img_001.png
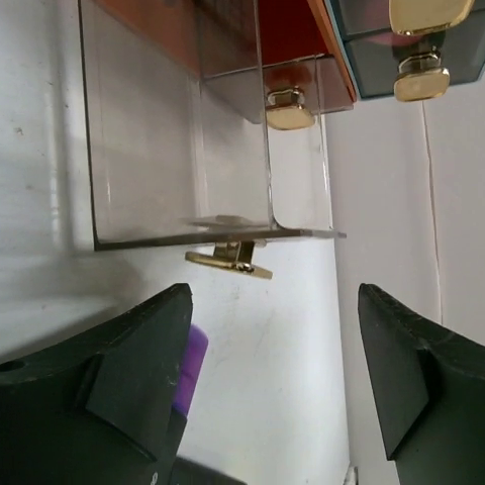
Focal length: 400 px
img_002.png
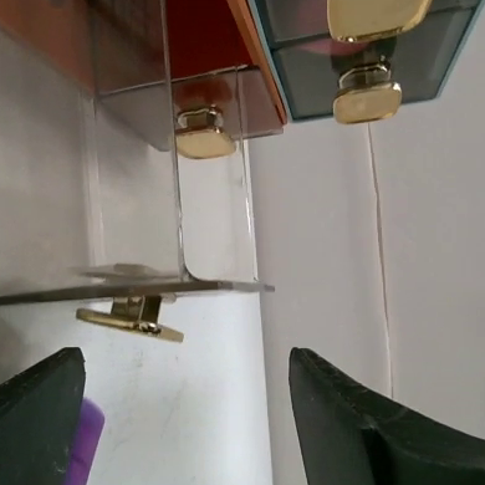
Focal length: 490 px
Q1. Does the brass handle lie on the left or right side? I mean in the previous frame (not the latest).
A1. right

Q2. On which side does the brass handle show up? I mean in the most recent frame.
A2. right

